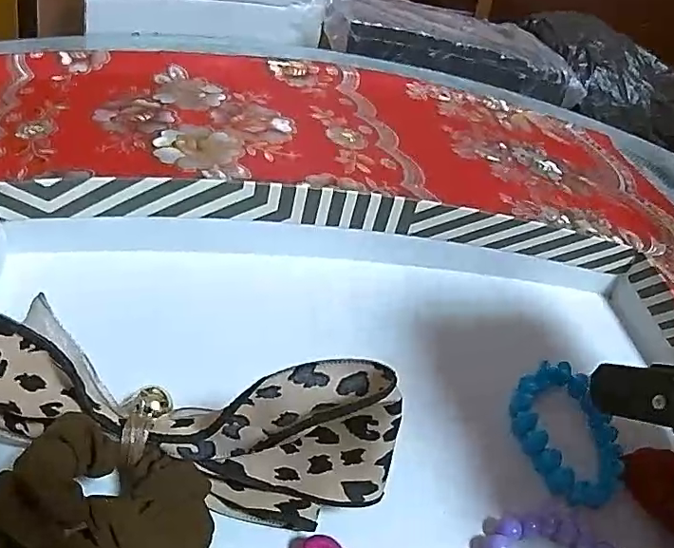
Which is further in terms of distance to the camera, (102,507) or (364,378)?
(364,378)

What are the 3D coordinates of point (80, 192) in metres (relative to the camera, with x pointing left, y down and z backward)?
(0.099, -0.037, -0.217)

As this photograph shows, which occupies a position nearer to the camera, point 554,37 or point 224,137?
point 224,137

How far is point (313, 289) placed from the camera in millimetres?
248

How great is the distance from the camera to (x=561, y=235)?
0.29 meters

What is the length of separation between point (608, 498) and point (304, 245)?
166 millimetres

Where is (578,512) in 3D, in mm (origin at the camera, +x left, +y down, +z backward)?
(-95, 82, -194)

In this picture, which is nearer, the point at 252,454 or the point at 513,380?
the point at 252,454

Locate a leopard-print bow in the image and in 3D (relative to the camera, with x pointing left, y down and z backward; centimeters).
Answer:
(316, 426), at (0.5, 4.0, -15.1)

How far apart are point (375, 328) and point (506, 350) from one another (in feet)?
0.20

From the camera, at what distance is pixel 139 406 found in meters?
0.17

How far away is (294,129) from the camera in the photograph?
38.5 centimetres

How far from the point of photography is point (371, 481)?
0.16m

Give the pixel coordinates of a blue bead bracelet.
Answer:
(552,444)

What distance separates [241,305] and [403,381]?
70mm

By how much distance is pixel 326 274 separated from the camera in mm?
258

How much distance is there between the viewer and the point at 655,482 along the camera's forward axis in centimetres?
20.6

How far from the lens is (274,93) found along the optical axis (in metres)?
0.43

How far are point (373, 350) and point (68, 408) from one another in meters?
0.12

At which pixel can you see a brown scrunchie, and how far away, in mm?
[69, 539], 113 mm
